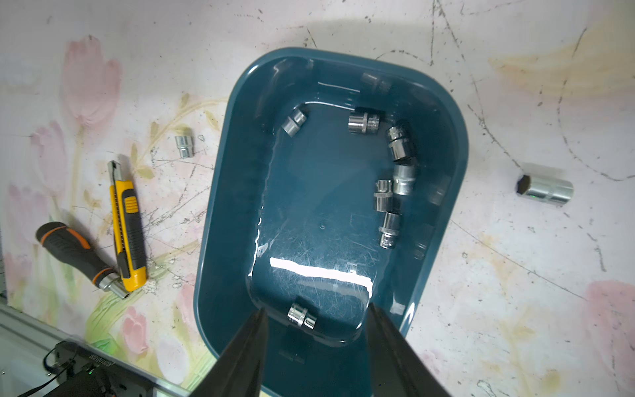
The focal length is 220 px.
From the current fingertip position, the larger socket at (545, 188) is reached by moving 164 millimetres to the right, 21 millimetres up and 82 millimetres forward.
From the current fingertip position, the small socket at (184, 146) is reached by moving 147 millimetres to the left, 22 millimetres up and 181 millimetres forward.
From the current fingertip position, the box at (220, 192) is reached by moving 77 millimetres to the left, 9 millimetres up and 99 millimetres forward.
If you compare the yellow utility knife and the black-and-orange driver handle, the one nearest the gripper jaws is the yellow utility knife.
